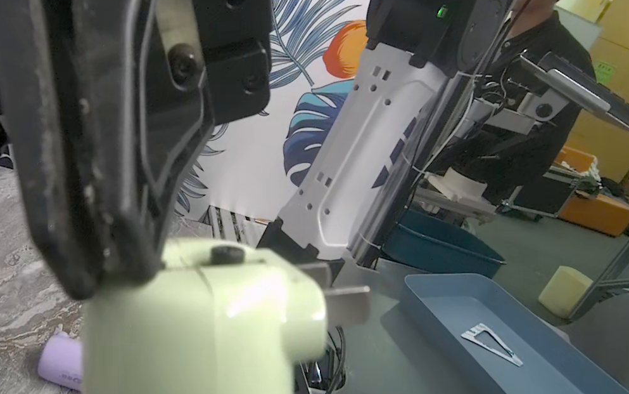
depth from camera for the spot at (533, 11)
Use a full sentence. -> The spot at (533, 11) appears at a camera distance of 71.6 cm.
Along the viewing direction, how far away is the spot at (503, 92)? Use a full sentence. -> From the look of it, the spot at (503, 92) is 82.0 cm from the camera.
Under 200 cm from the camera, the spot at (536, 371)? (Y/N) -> Y
